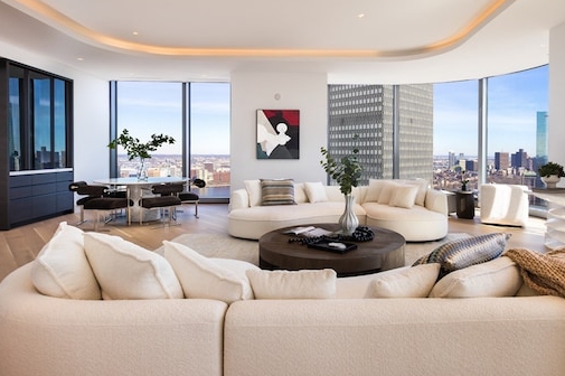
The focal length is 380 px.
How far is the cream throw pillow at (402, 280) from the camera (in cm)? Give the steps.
Edges: (370, 282), (436, 280)
True size ≈ 26.8 cm
Size in the image = √((436 - 370)² + (282 - 280)²) = 66 px
Distance from the camera = focal length · true size / size in the image = 380 · 26.8 / 66 = 154.3 cm
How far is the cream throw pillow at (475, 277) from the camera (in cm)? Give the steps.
Edges: (433, 287), (522, 283)
True size ≈ 35.1 cm
Size in the image = √((522 - 433)² + (287 - 283)²) = 89 px
Distance from the camera = focal length · true size / size in the image = 380 · 35.1 / 89 = 149.9 cm
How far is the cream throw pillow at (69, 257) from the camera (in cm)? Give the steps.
Edges: (65, 221), (65, 298)
True size ≈ 29.4 cm
Size in the image = 298 - 221 = 77 px
Distance from the camera = focal length · true size / size in the image = 380 · 29.4 / 77 = 145.1 cm
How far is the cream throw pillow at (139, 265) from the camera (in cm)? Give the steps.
Edges: (84, 235), (182, 298)
True size ≈ 45.0 cm
Size in the image = √((182 - 84)² + (298 - 235)²) = 117 px
Distance from the camera = focal length · true size / size in the image = 380 · 45.0 / 117 = 146.2 cm
